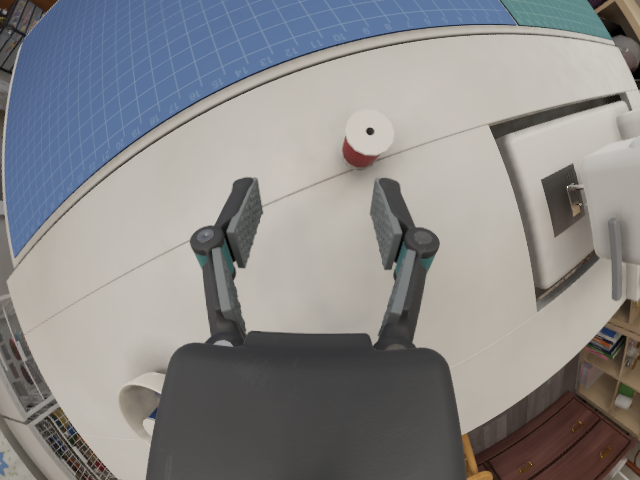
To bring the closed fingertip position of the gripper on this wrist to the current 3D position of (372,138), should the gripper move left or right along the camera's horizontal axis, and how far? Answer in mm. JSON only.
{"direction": "right", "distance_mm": 37}

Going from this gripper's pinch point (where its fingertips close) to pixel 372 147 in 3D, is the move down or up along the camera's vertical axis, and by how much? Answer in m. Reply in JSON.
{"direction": "up", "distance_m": 0.043}

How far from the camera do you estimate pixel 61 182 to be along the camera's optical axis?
0.706ft

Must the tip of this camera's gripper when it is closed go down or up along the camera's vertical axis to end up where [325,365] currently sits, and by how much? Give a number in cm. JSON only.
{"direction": "down", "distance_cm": 4.4}

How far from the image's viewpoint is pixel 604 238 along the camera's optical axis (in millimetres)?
134

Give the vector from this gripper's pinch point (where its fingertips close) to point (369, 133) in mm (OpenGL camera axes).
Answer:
(37, 57, -36)

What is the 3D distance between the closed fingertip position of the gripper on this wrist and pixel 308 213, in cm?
8.4

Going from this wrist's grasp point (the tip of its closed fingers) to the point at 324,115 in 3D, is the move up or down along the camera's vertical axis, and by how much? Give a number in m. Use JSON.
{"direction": "up", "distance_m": 0.092}

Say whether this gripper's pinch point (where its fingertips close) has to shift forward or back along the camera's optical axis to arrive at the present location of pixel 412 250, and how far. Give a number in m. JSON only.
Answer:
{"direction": "back", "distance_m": 0.039}

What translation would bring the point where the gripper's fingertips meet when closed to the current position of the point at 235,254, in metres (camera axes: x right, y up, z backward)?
(-0.036, -0.024, 0.022)

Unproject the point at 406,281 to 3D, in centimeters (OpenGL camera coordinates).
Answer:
(3.0, -1.4, -8.6)

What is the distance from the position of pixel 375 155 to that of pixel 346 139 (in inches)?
0.97

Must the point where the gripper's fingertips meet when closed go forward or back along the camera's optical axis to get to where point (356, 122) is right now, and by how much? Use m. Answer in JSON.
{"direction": "forward", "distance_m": 0.025}

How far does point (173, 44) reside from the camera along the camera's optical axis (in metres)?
0.203

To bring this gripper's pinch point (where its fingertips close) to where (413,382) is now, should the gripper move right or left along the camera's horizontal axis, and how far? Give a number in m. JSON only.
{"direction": "right", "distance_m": 0.022}

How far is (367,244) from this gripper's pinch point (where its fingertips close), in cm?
9.8

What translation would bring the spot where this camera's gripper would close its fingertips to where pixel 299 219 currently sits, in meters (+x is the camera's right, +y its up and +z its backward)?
(-0.015, 0.000, -0.084)

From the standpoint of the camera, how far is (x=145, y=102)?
0.684 feet

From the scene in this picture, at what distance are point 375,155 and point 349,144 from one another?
0.064ft

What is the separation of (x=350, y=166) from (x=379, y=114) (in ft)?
0.197
